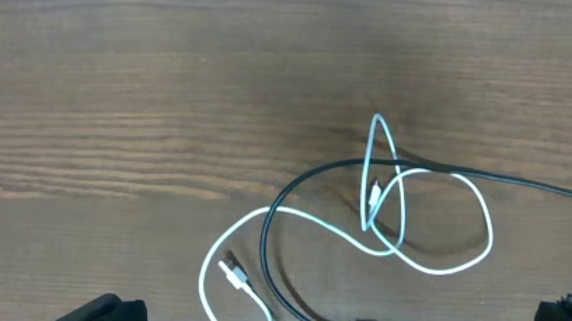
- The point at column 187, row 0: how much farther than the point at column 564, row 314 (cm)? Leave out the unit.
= 39.1
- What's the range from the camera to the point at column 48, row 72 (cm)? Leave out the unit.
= 46.6
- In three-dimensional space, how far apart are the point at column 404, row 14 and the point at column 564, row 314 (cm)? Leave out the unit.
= 39.3
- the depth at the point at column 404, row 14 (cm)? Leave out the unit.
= 42.8
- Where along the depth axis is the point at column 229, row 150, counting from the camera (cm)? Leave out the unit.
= 41.1
